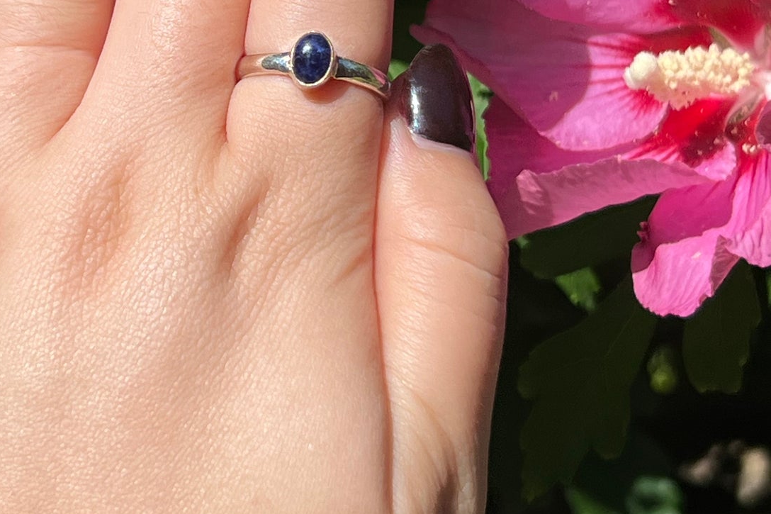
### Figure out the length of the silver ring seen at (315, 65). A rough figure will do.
19mm.

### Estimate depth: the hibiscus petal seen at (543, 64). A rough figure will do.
269mm.

